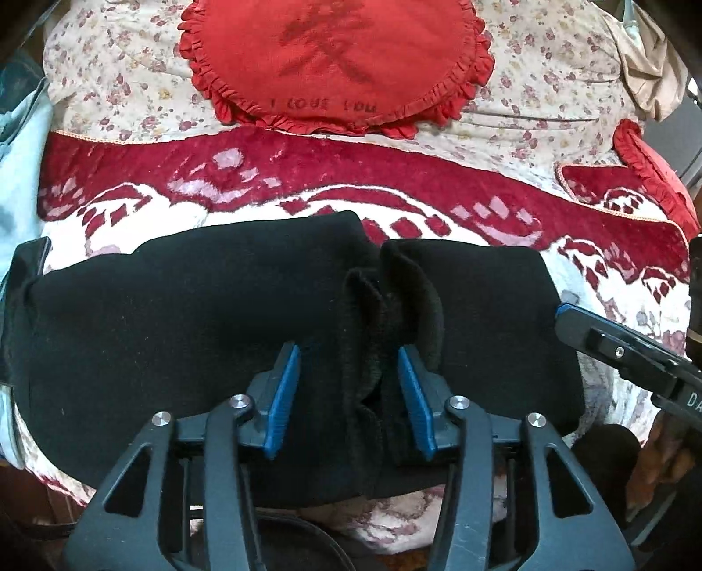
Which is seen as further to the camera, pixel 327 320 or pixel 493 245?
pixel 493 245

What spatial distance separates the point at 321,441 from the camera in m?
0.099

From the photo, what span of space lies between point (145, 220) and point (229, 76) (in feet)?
0.699

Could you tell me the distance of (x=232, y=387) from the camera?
0.104 m

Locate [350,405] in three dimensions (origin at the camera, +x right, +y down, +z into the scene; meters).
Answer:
(0.001, 0.050, 0.108)

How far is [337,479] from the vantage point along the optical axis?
0.093 m

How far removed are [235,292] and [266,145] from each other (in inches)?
6.96

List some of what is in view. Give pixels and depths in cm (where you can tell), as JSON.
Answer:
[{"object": "black pants", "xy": [176, 316], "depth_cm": 11.1}, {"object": "red heart-shaped cushion", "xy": [334, 62], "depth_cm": 22.9}, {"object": "flowered sheet", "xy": [110, 88]}]

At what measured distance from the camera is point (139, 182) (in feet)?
0.639

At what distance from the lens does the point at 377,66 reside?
0.237m

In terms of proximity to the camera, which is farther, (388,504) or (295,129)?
(295,129)

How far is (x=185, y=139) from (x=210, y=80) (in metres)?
0.091

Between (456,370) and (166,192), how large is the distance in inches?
9.88

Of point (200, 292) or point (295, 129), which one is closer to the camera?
point (200, 292)

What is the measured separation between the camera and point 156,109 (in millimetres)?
288

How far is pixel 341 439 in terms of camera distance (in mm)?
101

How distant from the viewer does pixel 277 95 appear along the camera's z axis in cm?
25.8

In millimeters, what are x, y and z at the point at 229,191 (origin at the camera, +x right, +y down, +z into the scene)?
(-93, -75, 188)
